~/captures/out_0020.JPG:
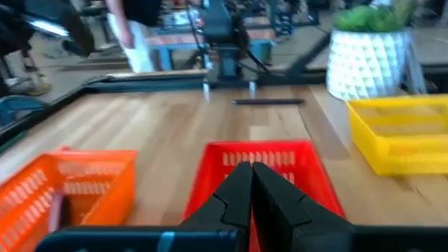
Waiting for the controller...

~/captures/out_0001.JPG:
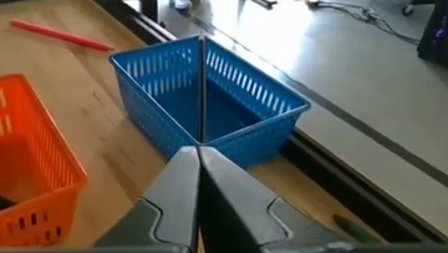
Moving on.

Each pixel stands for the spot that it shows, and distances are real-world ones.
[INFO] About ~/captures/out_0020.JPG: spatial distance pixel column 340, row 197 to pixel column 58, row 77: 464 cm
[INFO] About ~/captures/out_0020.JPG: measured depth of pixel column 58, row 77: 401 cm
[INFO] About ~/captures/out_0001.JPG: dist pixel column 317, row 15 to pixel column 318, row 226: 316 cm
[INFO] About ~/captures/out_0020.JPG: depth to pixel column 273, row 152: 27 cm
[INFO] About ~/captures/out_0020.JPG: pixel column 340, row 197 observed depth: 27 cm
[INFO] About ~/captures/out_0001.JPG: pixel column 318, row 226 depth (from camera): 7 cm
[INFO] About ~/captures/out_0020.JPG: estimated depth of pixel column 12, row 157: 40 cm
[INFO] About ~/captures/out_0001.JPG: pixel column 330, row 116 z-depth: 197 cm
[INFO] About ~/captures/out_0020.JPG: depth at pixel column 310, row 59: 58 cm
